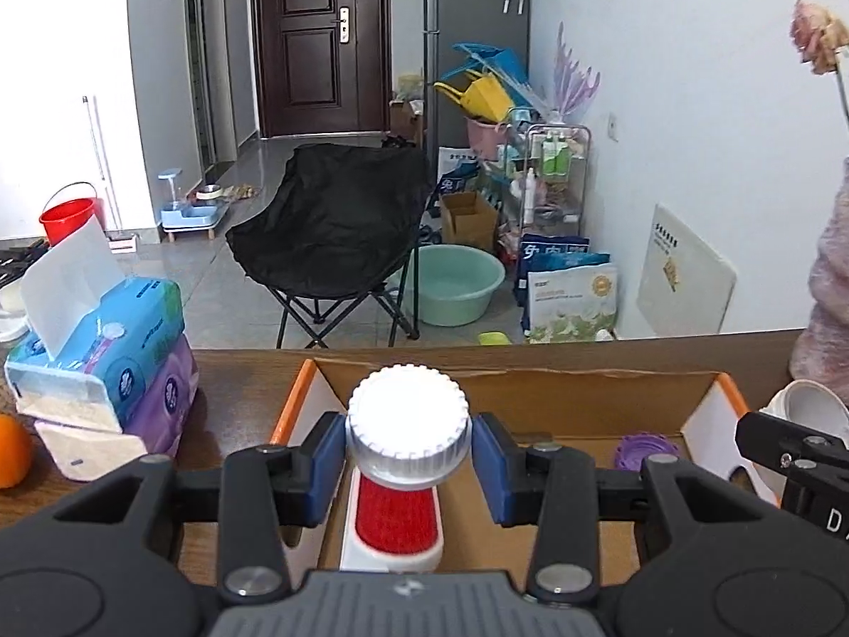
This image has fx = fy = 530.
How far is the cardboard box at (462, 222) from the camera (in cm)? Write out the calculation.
Real size ≈ 22.3 cm
Edge pixels: (443, 222), (497, 222)
Size in pixels = 497 − 443 = 54 px
Depth = focal length × real size / size in pixels = 530 × 22.3 / 54 = 218.9 cm
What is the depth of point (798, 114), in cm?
74.6
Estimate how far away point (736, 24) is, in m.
0.89
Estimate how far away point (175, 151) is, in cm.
279.8
